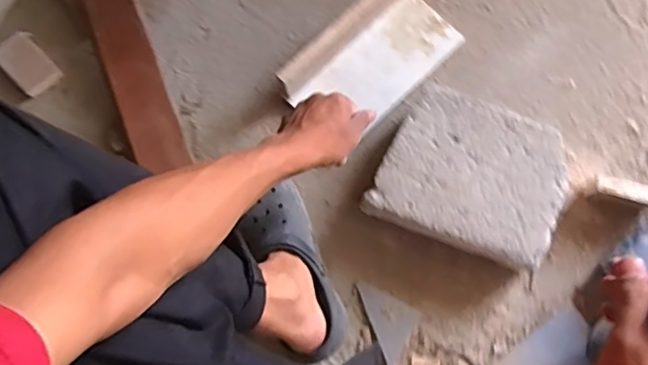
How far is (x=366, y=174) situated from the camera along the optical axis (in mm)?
836

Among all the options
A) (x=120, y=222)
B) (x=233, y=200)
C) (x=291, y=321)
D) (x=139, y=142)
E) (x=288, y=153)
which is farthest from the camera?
(x=139, y=142)

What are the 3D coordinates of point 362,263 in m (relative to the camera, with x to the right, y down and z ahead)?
(0.059, 0.120, 0.825)

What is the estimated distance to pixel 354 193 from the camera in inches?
32.85

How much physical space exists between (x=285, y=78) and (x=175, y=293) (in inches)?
16.15

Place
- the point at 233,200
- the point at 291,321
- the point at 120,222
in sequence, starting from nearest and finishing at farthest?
the point at 120,222 < the point at 233,200 < the point at 291,321

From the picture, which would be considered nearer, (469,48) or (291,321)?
(291,321)

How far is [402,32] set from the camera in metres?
0.872

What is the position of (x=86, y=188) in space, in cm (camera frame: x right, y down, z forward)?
(-17.3, 0.4, 42.4)

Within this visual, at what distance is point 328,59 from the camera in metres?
0.849

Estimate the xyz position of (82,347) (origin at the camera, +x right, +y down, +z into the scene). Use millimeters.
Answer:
(-139, 95, 339)

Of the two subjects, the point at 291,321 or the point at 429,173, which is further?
the point at 429,173

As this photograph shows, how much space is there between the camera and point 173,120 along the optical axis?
84.8 centimetres

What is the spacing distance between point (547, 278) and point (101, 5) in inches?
30.77

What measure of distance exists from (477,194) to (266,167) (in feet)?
1.176

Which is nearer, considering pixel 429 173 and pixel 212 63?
pixel 429 173

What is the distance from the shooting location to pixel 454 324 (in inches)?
30.43

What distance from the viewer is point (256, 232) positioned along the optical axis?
74.2 centimetres

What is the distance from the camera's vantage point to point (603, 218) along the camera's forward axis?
80.1 centimetres

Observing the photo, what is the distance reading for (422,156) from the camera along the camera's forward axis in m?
0.762

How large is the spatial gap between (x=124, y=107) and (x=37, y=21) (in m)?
0.227

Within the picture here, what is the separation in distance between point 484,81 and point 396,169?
229mm

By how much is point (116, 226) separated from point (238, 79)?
567 millimetres
